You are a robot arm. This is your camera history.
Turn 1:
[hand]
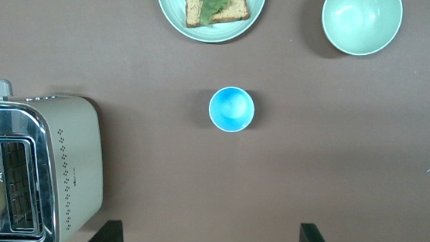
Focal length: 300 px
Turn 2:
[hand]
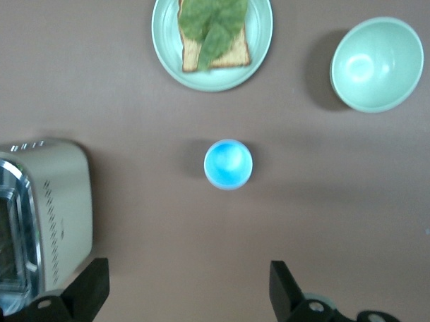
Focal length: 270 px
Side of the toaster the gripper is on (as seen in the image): right
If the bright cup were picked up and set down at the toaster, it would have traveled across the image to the left.
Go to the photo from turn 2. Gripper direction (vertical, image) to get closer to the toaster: up.
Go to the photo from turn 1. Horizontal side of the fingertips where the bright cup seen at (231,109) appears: right
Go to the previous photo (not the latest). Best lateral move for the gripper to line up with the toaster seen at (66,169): left.
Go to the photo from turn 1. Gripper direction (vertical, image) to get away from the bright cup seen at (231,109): down.
